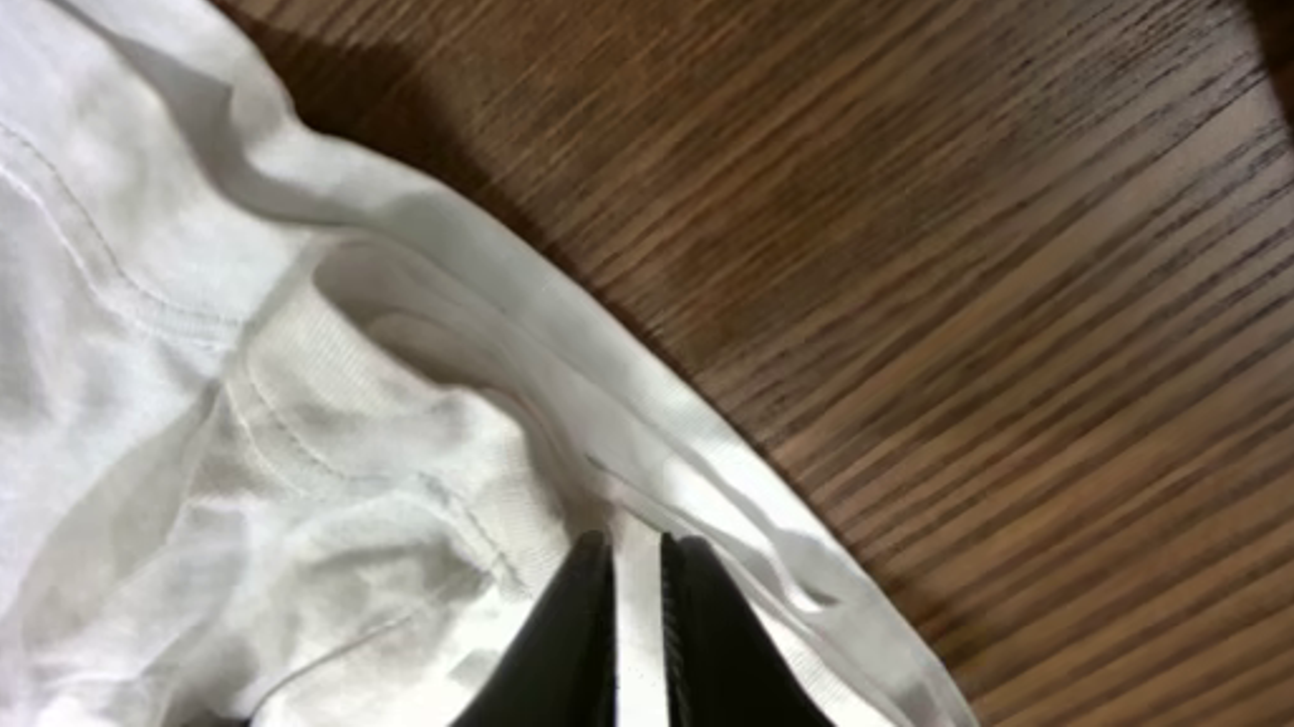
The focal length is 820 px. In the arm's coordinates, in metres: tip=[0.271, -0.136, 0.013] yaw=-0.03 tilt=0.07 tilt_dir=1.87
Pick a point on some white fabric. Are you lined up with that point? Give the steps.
White fabric: pixel (263, 415)
Spot straight below the gripper: (659, 456)
Error right in the image ≈ -0.053 m
Error up in the image ≈ 0.008 m
Image right, in the arm's axes = (cos(yaw), sin(yaw)) = (cos(-0.03), sin(-0.03)) = (1.000, -0.030)
Image up, in the arm's axes = (-sin(yaw), cos(yaw)) = (0.030, 1.000)
Move = error right * image right + error up * image up = -0.053 * (1.000, -0.030) + 0.008 * (0.030, 1.000) = (-0.053, 0.010) m
Goal = tip + move = (0.271, -0.136) + (-0.053, 0.010) = (0.218, -0.126) m
Distance to move = sqrt((-0.053)^2 + 0.010^2) = 0.054 m
Lined up (within 0.02 m)? 0.054 >= 0.02, so no
